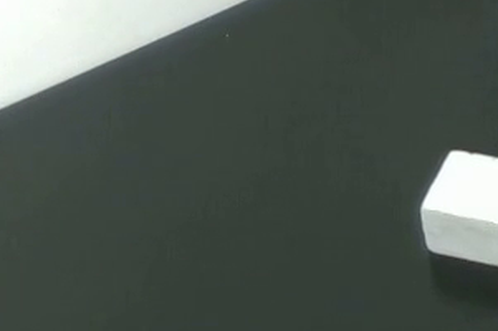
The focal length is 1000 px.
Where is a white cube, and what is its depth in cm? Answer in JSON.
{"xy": [482, 201], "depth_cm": 40.2}
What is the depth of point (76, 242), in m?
0.50
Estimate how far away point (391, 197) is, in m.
0.46
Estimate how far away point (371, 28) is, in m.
0.57
